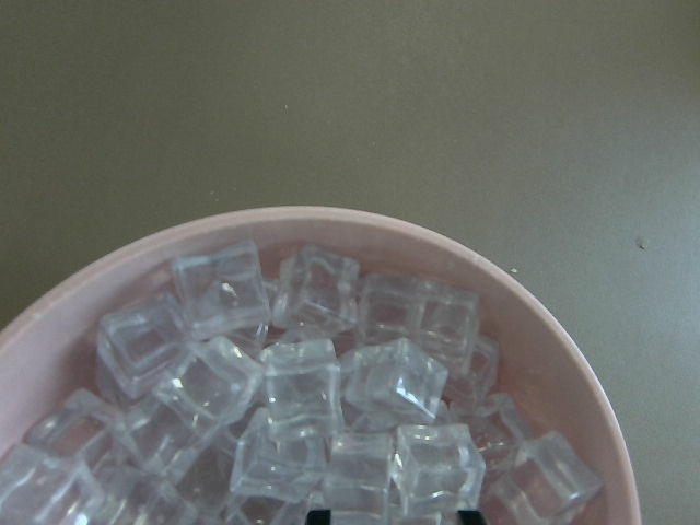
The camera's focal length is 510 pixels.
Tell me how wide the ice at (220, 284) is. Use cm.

2.5 cm

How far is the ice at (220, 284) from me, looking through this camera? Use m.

0.153 m

